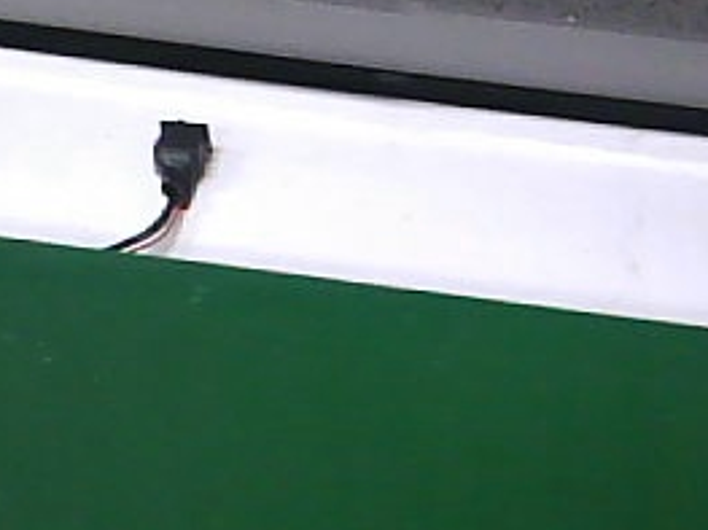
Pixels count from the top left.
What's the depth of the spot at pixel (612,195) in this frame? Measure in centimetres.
Around 53.5 centimetres.
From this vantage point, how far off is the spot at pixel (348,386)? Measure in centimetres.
38.4 centimetres, roughly.
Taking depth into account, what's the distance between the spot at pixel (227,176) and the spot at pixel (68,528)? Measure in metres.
About 0.223 metres.
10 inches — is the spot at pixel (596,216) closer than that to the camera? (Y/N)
N
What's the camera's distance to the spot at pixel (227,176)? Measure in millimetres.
Somewhere near 550 millimetres.
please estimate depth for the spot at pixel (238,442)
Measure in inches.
14.7 inches.
